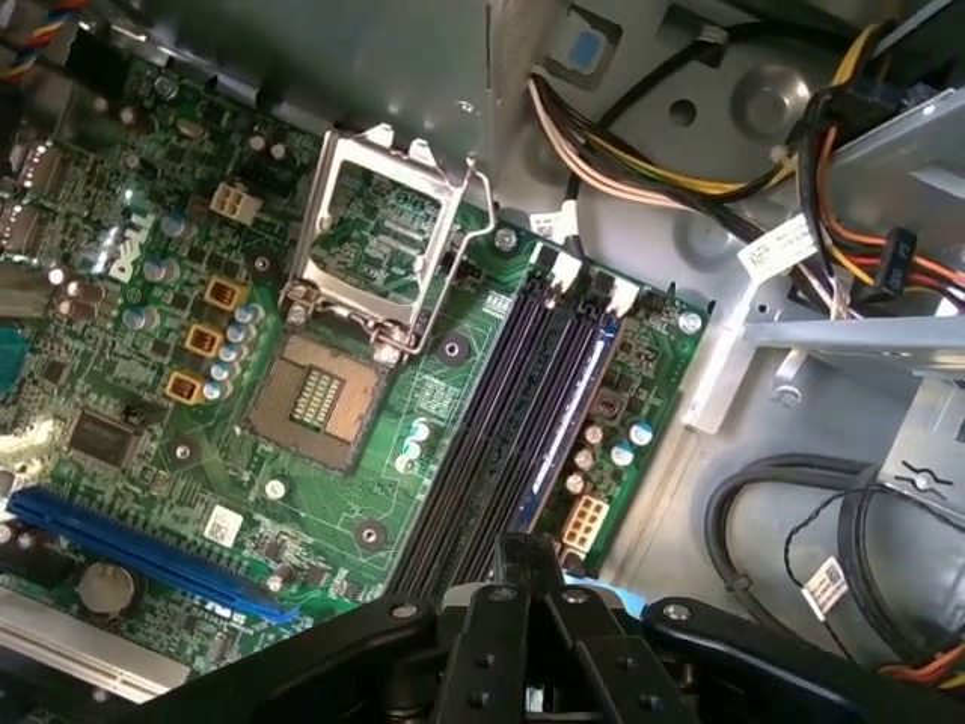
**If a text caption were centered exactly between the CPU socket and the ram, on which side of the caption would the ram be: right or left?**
right

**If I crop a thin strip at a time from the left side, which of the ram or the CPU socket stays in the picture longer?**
the ram

